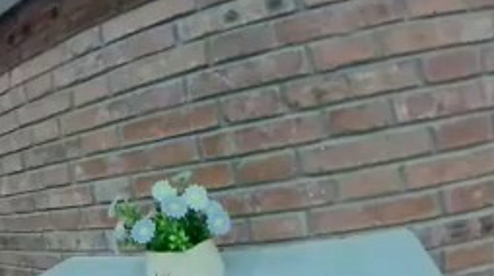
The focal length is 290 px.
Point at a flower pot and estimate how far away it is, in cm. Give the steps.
Location: (199, 261)
Opposite edges: (146, 264), (222, 264)
Apparent size = 222 − 146 = 76 px
Physical size ≈ 11.8 cm
Depth = focal length × physical size / apparent size = 290 × 11.8 / 76 = 45.0 cm
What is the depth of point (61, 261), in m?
0.700
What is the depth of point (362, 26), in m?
0.468
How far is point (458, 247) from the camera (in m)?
0.465
